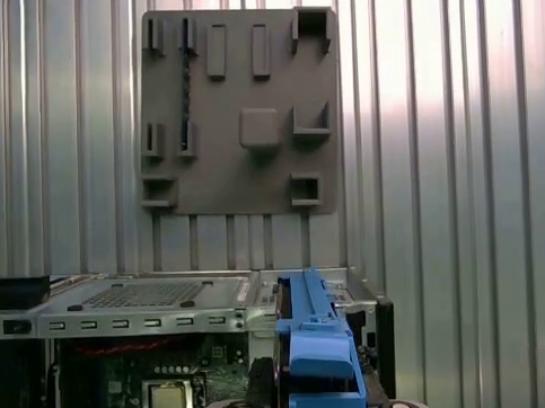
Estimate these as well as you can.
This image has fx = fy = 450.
**Question:** Distance from camera to the spot at [432, 241]: does it exceed 630 mm?
[A] Yes
[B] No
**Answer:** B

**Question:** Estimate how far from the lens the spot at [213, 220] is.
[A] 729 mm
[B] 1118 mm
[C] 476 mm
[D] 310 mm
**Answer:** C

**Question:** i need the depth for the spot at [309, 258]
[A] 475 mm
[B] 238 mm
**Answer:** A

**Question:** closer one? the spot at [321, 42] / the spot at [28, 277]
[A] the spot at [321, 42]
[B] the spot at [28, 277]
**Answer:** B

**Question:** Does the gap between the lens and the spot at [385, 343] exceed 400 mm?
[A] No
[B] Yes
**Answer:** A

**Question:** The spot at [28, 277] and the spot at [411, 86]: distance?
[A] 1013 mm
[B] 638 mm
[C] 1609 mm
[D] 402 mm
**Answer:** D

**Question:** distance from camera to the spot at [411, 86]?
[A] 900 mm
[B] 470 mm
[C] 246 mm
**Answer:** B

**Question:** I'd like to know the distance between the spot at [321, 42] and the spot at [213, 220].
[A] 219 mm
[B] 125 mm
**Answer:** A

